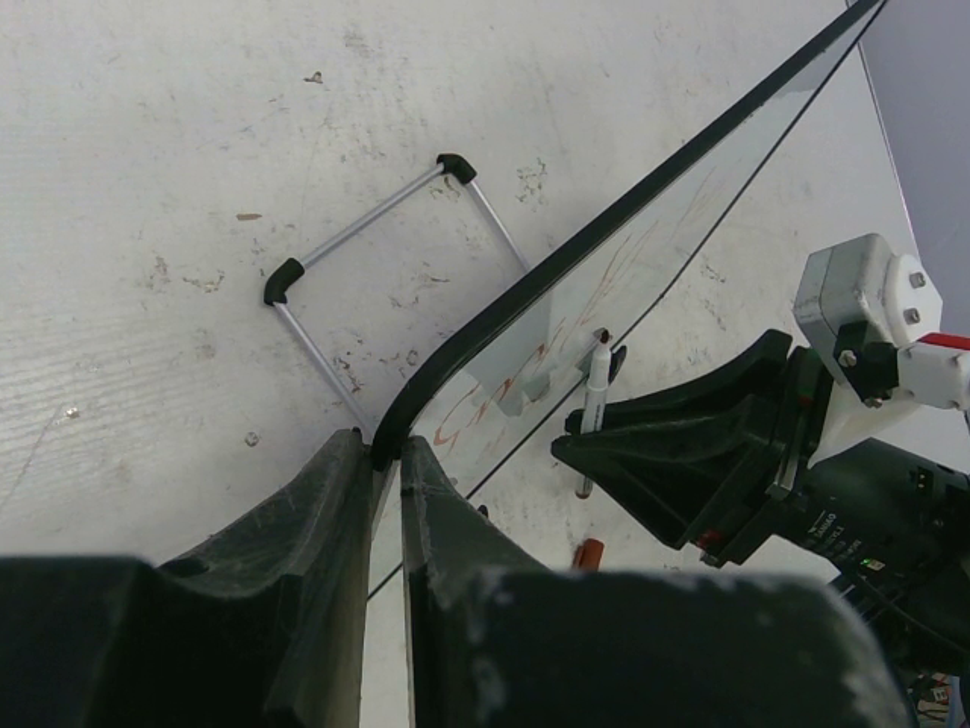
> How far must you still advance to be level with the white marker? Use inches.
5.2 inches.
> Is the white marker sitting left or right of the fingertips?
Right.
